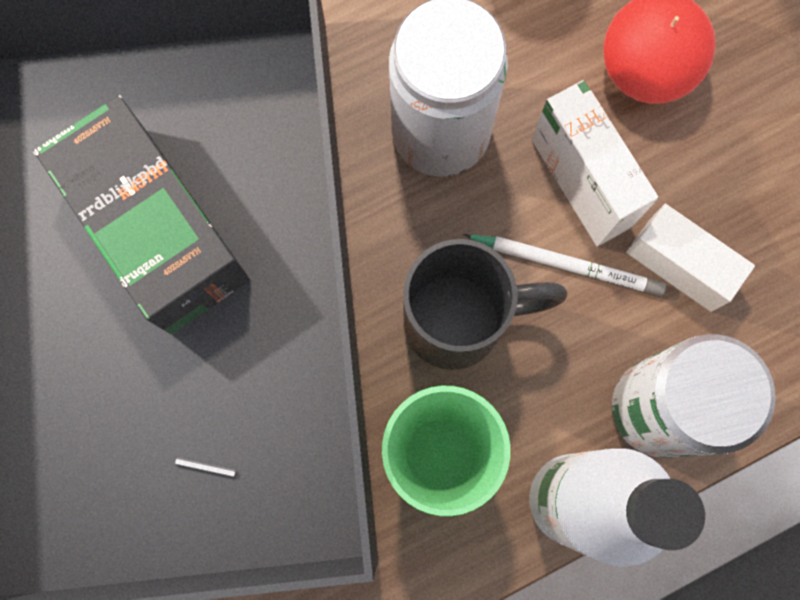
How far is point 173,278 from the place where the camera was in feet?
1.941

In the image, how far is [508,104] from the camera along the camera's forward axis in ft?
2.243

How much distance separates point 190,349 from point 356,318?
11.5cm

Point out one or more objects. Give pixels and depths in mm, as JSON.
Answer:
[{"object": "cup", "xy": [446, 450], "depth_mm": 636}]

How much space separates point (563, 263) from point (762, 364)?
0.539 ft

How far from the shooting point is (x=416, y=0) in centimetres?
69.8

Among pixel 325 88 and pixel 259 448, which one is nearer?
pixel 325 88

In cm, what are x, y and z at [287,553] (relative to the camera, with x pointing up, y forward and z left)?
(-16.6, 62.6, 7.4)

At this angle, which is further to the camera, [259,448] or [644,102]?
[644,102]

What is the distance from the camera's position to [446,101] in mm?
542

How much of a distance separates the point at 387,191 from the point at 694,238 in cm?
21.0

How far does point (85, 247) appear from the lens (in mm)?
663

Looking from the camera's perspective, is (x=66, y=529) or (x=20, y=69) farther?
(x=20, y=69)

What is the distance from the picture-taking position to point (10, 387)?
2.119 ft

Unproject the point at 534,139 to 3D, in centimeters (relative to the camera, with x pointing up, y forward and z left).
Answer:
(11.2, 67.1, -9.4)

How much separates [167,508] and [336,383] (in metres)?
0.138

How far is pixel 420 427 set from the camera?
63.9 cm

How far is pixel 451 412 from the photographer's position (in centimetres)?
60.5
